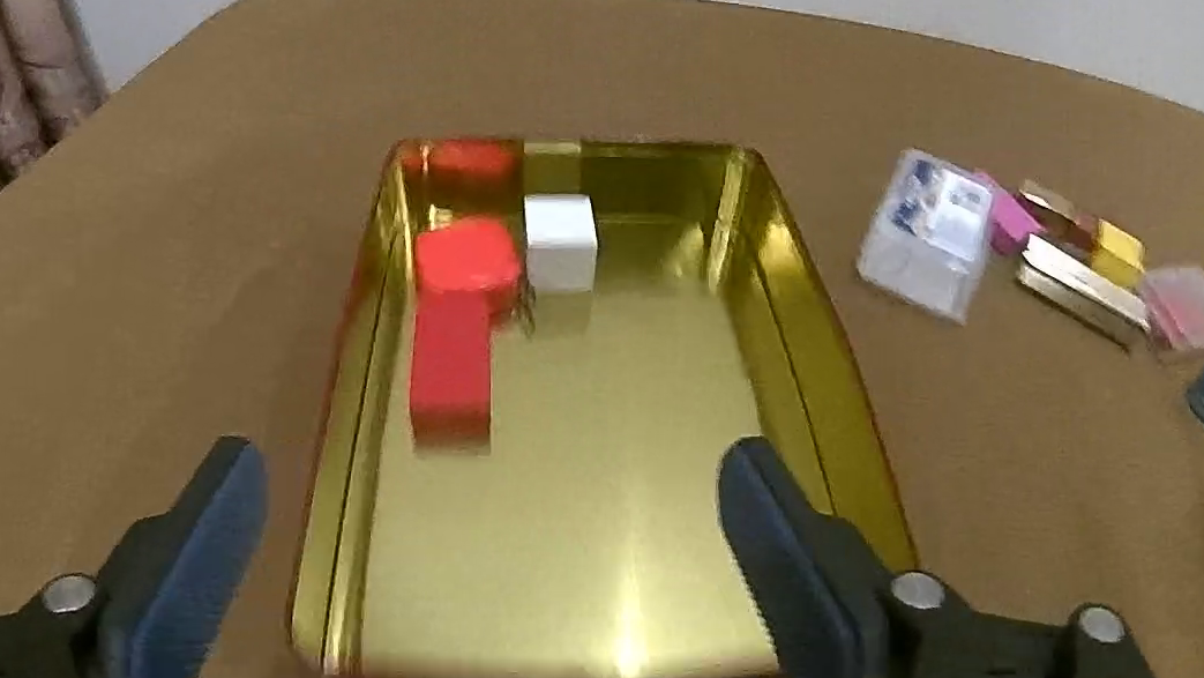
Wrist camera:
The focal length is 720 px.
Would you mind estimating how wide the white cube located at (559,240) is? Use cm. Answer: My estimate is 3.4 cm.
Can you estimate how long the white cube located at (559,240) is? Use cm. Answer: around 4.9 cm
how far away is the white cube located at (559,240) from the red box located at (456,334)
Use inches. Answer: It comes to 2.6 in.
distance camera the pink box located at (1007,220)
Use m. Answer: That's 0.341 m.
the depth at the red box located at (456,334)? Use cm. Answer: Roughly 30.8 cm.
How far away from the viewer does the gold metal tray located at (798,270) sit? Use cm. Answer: Roughly 29.6 cm.
